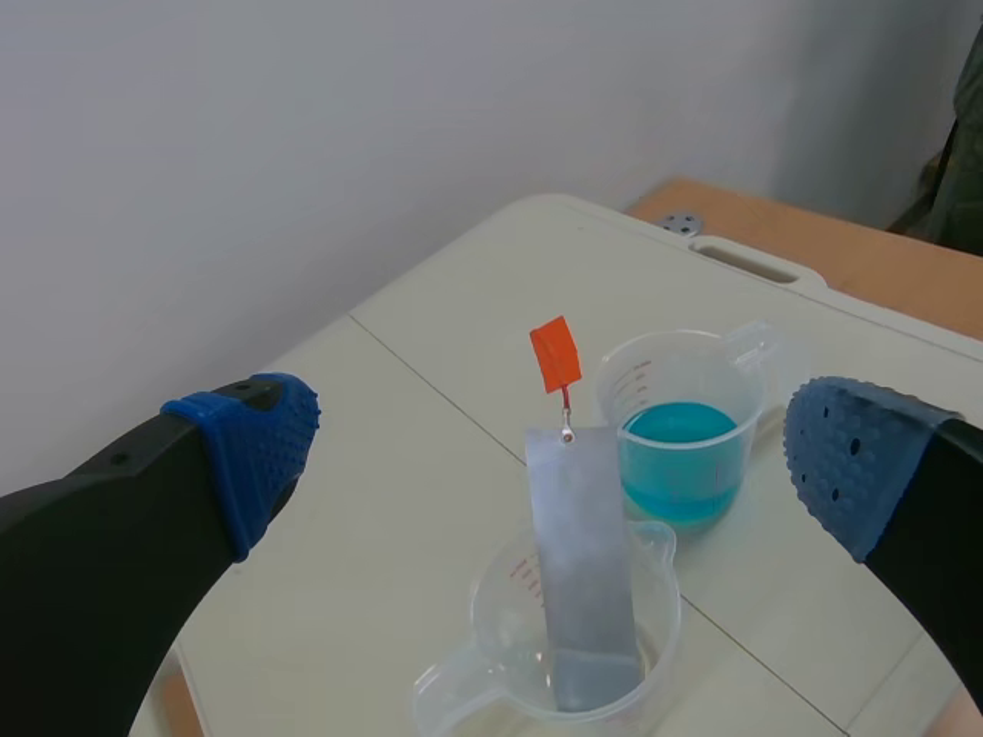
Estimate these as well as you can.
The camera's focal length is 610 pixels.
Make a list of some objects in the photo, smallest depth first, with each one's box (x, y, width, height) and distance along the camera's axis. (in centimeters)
1. blue liquid: [619, 402, 126, 125], 33.8 cm
2. clear plastic measuring cup: [596, 321, 212, 209], 38.9 cm

